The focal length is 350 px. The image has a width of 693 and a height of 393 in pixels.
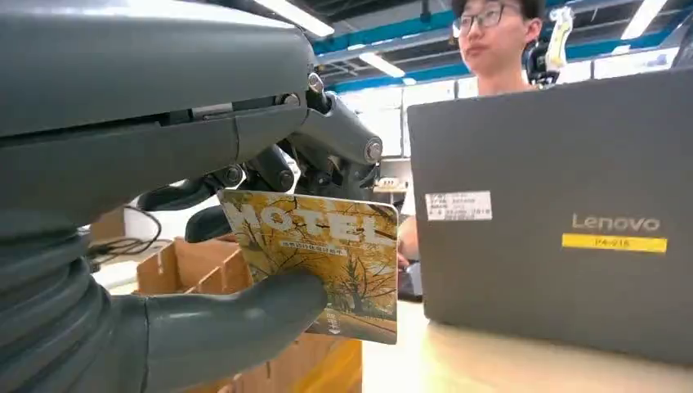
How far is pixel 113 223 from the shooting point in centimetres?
102.6

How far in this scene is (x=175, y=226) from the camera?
836mm

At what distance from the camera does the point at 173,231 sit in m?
0.84

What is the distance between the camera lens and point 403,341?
0.37m
